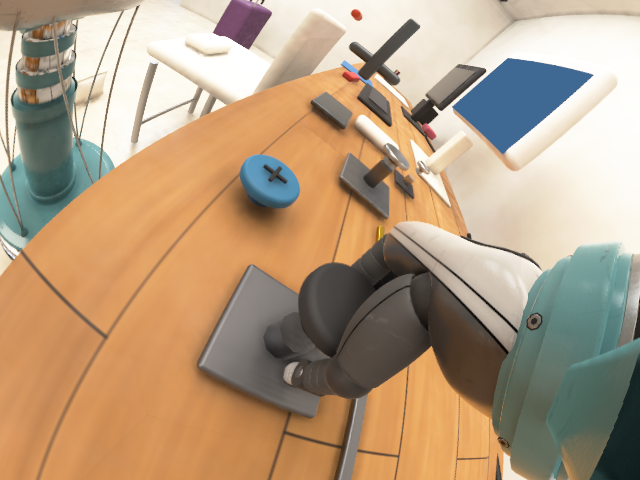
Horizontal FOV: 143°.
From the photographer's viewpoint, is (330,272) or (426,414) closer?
(330,272)

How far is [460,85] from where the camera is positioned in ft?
3.353

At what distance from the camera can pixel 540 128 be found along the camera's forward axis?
1.287ft

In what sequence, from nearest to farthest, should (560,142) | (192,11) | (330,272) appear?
(330,272)
(560,142)
(192,11)

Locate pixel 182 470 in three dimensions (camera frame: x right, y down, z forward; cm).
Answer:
(-8.0, 13.4, 9.1)

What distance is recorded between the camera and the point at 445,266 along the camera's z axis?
0.242 ft

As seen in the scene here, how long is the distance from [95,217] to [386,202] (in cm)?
38.2

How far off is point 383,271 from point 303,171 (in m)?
0.224

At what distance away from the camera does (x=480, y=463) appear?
0.228 m

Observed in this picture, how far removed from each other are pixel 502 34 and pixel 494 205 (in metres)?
2.886

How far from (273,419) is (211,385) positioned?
4.9cm

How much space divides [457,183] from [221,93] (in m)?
1.277

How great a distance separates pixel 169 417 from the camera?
107 millimetres

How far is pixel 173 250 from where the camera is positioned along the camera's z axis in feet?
0.548

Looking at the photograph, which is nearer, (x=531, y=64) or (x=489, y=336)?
(x=489, y=336)

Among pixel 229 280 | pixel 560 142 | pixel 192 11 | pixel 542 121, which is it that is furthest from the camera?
pixel 192 11

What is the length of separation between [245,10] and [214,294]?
2820 millimetres

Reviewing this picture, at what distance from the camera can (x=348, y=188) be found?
377 mm

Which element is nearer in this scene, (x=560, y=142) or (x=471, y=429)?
(x=471, y=429)

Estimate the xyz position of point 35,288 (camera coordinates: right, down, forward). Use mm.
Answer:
(-175, 30, 85)

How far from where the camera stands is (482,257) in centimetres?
6.4

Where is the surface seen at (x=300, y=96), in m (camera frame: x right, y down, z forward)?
(-0.041, -0.301, 0.480)

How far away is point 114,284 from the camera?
0.416ft
